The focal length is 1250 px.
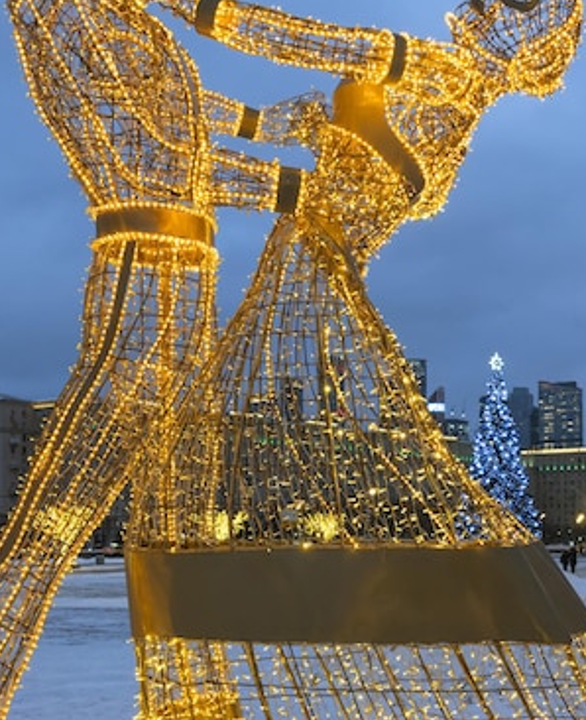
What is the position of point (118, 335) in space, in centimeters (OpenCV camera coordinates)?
(-86, -12, 623)

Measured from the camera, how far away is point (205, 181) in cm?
642

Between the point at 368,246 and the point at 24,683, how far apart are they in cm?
740

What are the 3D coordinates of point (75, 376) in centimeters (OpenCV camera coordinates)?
(-106, 8, 619)

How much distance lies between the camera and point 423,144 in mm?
6785

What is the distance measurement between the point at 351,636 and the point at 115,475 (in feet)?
4.61

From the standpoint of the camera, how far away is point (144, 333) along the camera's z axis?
6.32 meters

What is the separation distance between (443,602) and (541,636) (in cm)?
49

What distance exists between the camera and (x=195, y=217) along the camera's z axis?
6384 millimetres

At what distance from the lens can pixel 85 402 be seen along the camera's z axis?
239 inches

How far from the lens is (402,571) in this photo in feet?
18.9

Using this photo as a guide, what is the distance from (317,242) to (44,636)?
12044mm

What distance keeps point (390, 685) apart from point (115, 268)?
2450mm

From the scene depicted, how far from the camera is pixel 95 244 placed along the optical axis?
6328 mm

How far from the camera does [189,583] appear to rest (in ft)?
19.5

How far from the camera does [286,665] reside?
5847mm

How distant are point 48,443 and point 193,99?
185 centimetres

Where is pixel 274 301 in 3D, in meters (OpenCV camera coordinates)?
(-0.09, -0.29, 6.29)
